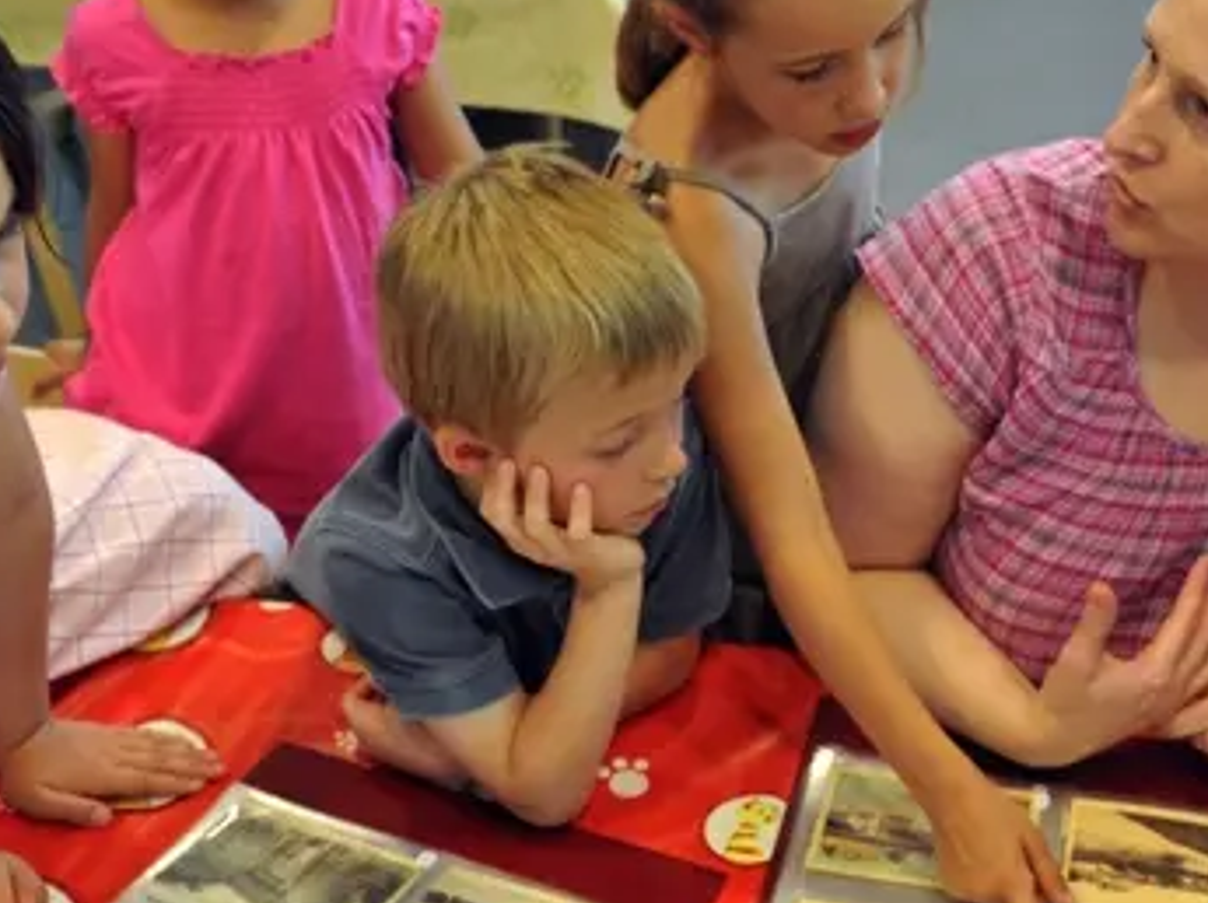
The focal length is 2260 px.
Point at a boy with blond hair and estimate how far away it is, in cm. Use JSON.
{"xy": [523, 488], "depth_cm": 131.1}
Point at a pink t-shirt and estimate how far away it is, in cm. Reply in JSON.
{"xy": [1097, 421], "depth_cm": 145.4}
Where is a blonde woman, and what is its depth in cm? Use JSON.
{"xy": [1171, 348], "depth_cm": 145.6}
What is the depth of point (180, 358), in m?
1.915
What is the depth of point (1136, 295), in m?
1.458
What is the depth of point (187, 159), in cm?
187.4
